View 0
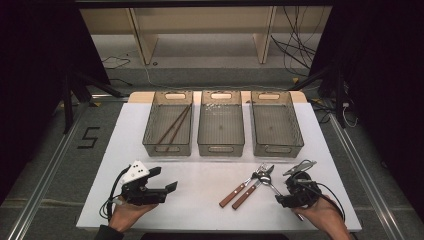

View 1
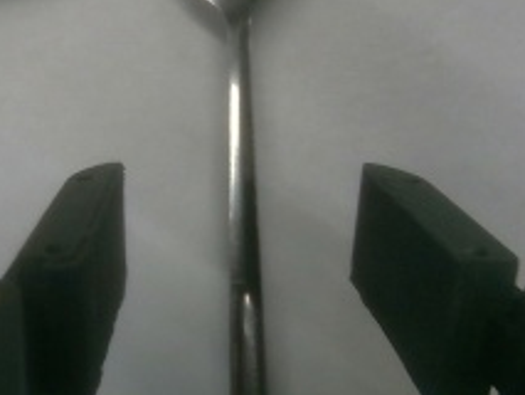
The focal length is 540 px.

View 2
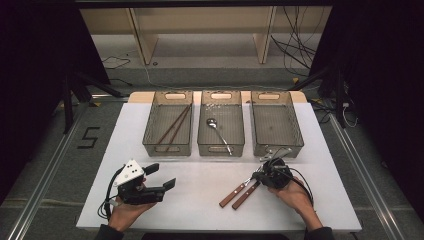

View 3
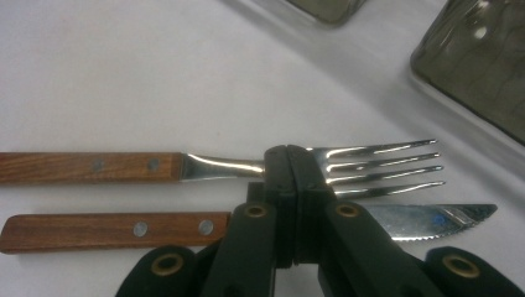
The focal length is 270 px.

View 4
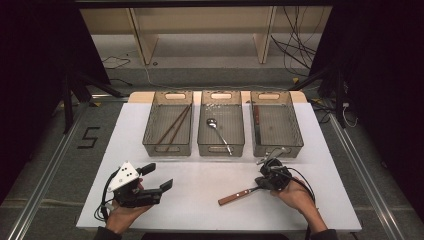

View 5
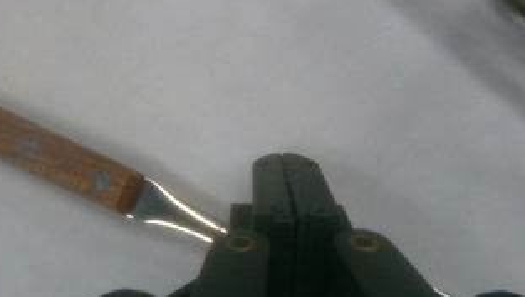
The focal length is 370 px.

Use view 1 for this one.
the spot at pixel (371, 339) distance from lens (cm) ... 13.7
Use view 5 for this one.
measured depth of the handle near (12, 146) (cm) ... 11.3
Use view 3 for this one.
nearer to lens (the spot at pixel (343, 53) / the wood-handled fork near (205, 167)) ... wood-handled fork near (205, 167)
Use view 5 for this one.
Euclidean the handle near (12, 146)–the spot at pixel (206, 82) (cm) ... 6.5
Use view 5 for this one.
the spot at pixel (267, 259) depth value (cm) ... 6.5
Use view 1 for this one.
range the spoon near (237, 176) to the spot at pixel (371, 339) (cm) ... 5.1
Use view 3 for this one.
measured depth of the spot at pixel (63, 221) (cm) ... 11.2
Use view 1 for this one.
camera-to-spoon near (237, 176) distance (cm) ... 13.6
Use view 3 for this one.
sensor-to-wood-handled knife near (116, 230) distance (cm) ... 11.0
